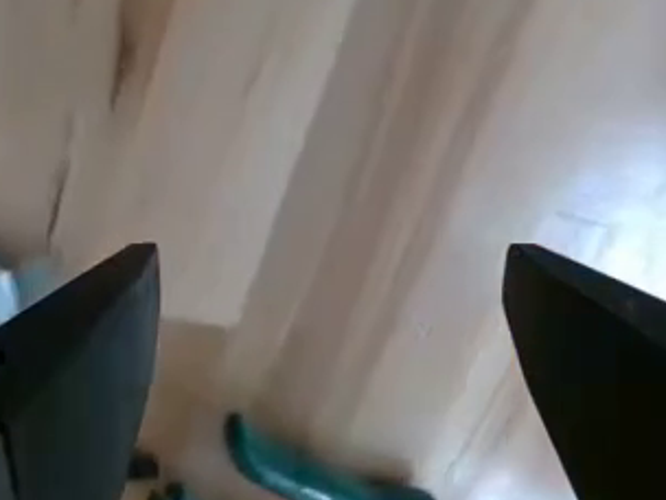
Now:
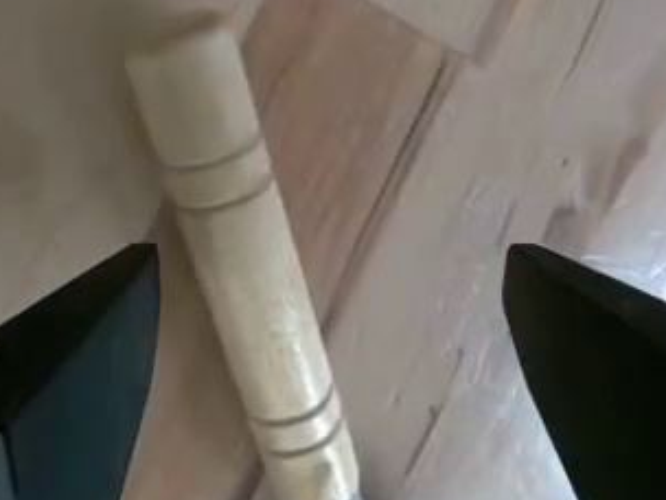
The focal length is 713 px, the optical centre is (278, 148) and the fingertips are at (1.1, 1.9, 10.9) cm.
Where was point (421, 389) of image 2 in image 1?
[38, 157]
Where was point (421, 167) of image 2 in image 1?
out of view
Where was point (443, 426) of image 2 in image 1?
[72, 190]
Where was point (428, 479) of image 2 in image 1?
[73, 239]
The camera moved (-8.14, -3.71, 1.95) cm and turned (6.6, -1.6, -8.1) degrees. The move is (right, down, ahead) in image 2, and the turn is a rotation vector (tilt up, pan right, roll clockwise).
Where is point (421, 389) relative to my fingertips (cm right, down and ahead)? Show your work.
Same point in image 1: (38, 157)
Lens distortion: small
Corrected for the turn = (38, 157) rotated by (-6.6, 1.6, 8.1) degrees = (54, 206)
Parallax in x = 54 − 421 = -367 px
Pixels from centre = 54 − 278 = -224 px
Depth = (focal length × move right − pixels from centre × move ahead) ÷ parallax = (713 × (-8.14) − (-224) × 1.95) ÷ (-367) = (-5803.82 − (-436.8)) ÷ (-367) = -5367.02 ÷ (-367) = 14.6 cm
Right of the camera = (x − centre x) × depth ÷ focal length = (421 − 278) × 14.6 ÷ 713 = 2.9 cm
Down from the camera = (y − centre y) × depth ÷ focal length = (389 − 148) × 14.6 ÷ 713 = 4.9 cm
Offset = (right, down, depth) − fingertips = (2.9, 4.9, 14.6) − (1.1, 1.9, 10.9) = (1.8, 3.0, 3.7) cm
If I closed now, would that point be between the fingertips? no
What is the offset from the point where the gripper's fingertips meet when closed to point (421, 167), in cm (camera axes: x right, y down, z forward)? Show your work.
Same point in image 1: out of view, so can't triangulate
Depth ≈ 13.3 cm
Right of the camera = (x − centre x) × depth ÷ focal length = (421 − 278) × 13.3 ÷ 713 = 2.7 cm
Down from the camera = (y − centre y) × depth ÷ focal length = (167 − 148) × 13.3 ÷ 713 = 0.4 cm
Offset = (right, down, depth) − fingertips = (2.7, 0.4, 13.3) − (1.1, 1.9, 10.9) = (1.6, -1.5, 2.4) cm
If I closed now, would that point be between the fingertips? no
